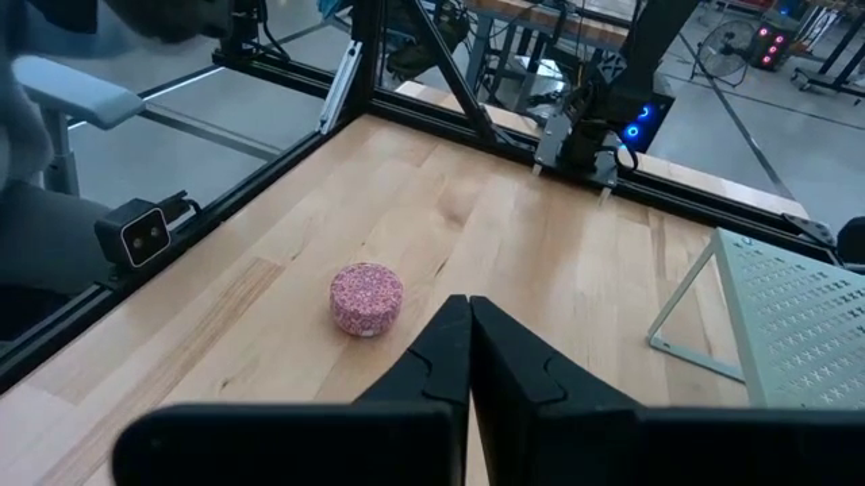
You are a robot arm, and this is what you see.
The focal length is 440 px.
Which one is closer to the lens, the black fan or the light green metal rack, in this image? the light green metal rack
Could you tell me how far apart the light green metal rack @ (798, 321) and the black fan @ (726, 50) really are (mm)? 5567 mm
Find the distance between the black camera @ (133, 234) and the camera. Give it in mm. 367 mm
